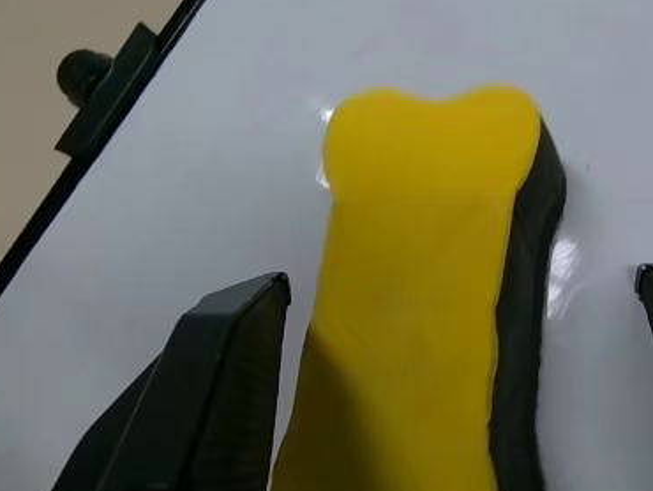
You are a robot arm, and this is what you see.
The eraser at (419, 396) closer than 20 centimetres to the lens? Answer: yes
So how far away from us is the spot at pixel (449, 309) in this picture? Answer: approx. 9.7 centimetres
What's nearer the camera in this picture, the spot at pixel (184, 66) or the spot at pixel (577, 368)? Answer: the spot at pixel (577, 368)
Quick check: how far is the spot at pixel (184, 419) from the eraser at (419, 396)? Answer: approx. 3.8 centimetres
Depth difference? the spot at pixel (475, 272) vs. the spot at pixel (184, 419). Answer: approx. 2.9 centimetres
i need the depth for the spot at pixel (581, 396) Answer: approx. 10.7 centimetres
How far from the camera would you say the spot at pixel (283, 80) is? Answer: approx. 14.5 centimetres
